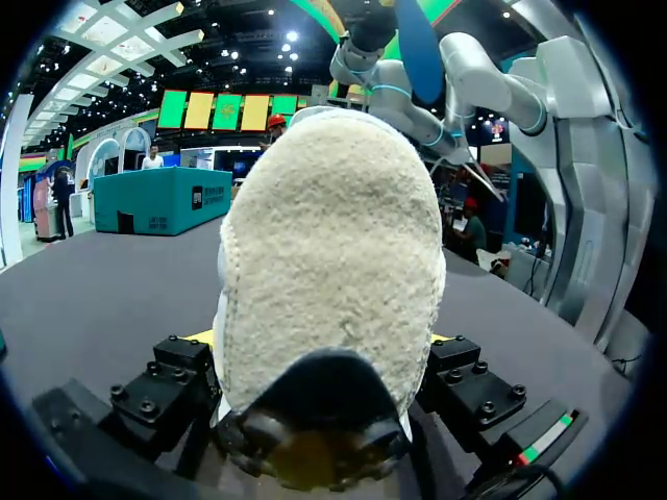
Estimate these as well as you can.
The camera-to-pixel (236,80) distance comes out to 3.95 m.
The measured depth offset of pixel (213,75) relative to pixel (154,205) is 3.40 m.
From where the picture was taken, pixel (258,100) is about 4.26 m away.
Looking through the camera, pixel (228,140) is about 4.46 m away.
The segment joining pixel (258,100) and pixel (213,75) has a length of 1.61 m.
